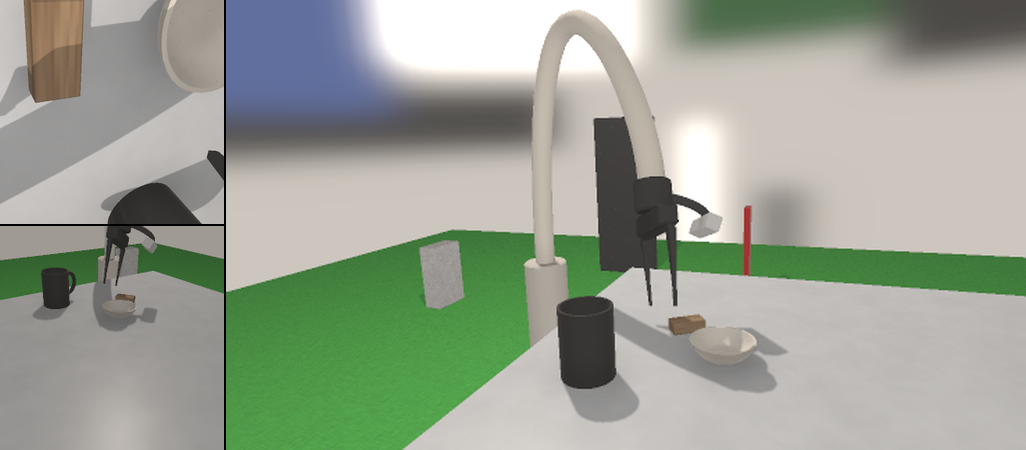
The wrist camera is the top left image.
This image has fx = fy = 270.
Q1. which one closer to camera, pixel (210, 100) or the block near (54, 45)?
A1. The block near (54, 45)

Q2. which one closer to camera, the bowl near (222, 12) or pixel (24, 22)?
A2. Pixel (24, 22)

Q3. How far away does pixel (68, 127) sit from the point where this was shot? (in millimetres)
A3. Approx. 165 mm

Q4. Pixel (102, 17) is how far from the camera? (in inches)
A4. Approx. 5.5 in

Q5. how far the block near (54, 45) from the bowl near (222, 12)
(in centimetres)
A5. Approx. 11.3 cm

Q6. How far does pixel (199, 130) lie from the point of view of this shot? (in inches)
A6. Approx. 8.9 in

